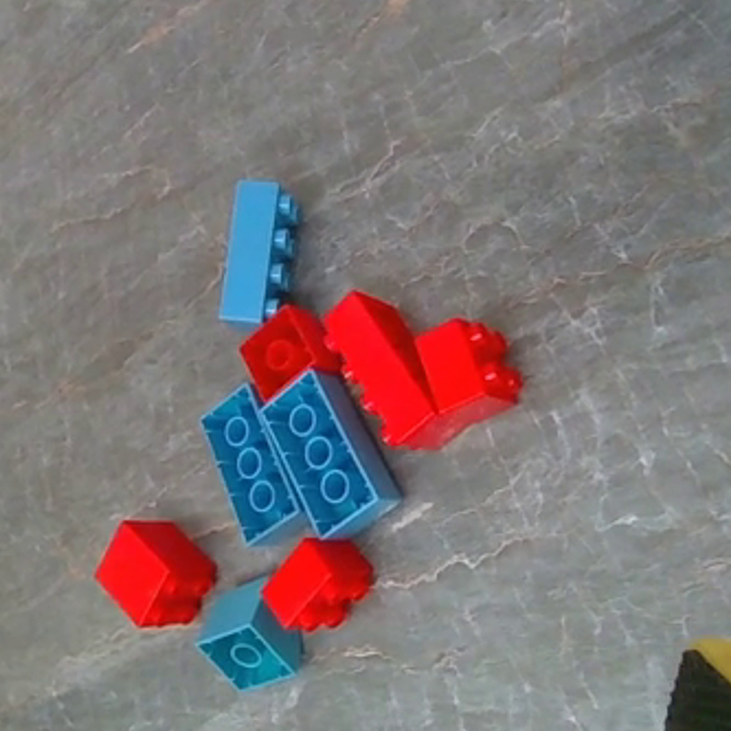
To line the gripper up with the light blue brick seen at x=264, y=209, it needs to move 1in to the left.
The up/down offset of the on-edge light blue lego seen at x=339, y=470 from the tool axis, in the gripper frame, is 5in down.
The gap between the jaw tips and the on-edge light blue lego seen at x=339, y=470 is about 10in.
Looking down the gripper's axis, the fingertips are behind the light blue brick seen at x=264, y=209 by 12in.
